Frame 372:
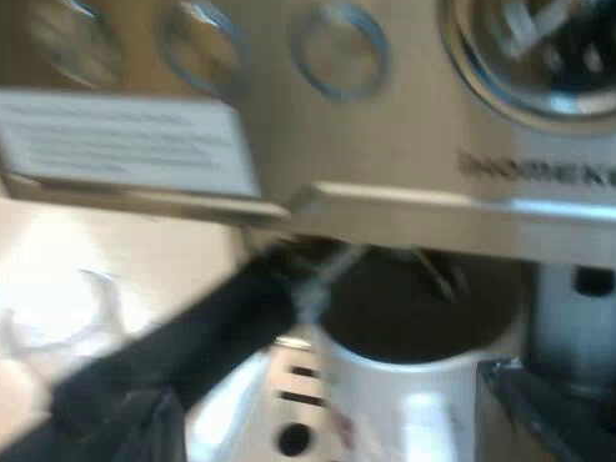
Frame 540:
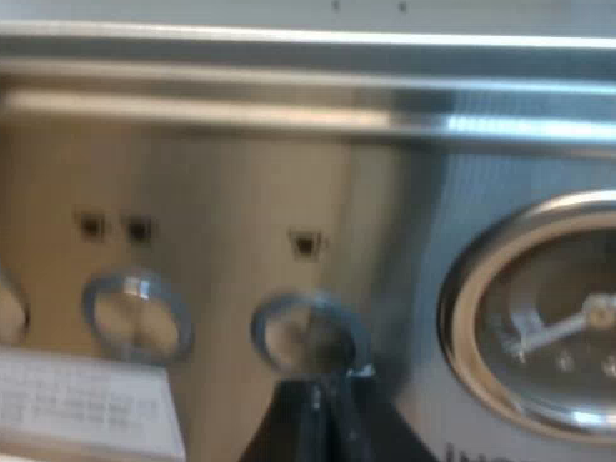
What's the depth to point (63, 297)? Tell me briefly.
Point (63, 297) is at a depth of 5.3 in.
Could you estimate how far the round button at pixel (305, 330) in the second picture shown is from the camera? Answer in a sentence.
The camera depth at the round button at pixel (305, 330) in the second picture shown is 5.0 in.
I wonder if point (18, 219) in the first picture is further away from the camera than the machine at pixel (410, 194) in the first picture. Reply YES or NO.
YES
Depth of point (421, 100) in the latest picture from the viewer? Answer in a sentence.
The camera depth at point (421, 100) in the latest picture is 4.0 in.
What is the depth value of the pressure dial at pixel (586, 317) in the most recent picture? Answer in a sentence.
Relative to the camera, the pressure dial at pixel (586, 317) in the most recent picture sits at a depth of 4.5 in.
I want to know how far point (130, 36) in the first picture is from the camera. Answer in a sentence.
From the lens, point (130, 36) in the first picture is about 6.6 in away.
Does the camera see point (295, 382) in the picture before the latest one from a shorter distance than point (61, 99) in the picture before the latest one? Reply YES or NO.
NO
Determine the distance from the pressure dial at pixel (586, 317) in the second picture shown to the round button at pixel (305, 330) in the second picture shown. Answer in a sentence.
Measured point to point, the pressure dial at pixel (586, 317) in the second picture shown and the round button at pixel (305, 330) in the second picture shown are 1.7 in apart.
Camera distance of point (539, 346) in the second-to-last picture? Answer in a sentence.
The depth of point (539, 346) in the second-to-last picture is 13.2 in.
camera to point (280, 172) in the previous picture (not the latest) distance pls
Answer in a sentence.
From where the picture was taken, point (280, 172) in the previous picture (not the latest) is about 7.1 in away.
